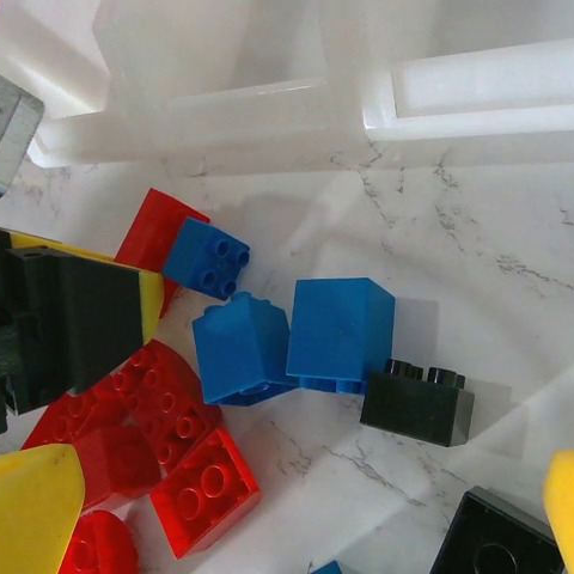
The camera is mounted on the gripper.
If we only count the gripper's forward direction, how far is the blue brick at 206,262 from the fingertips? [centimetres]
13.9

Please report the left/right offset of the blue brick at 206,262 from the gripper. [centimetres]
5.2 to the left

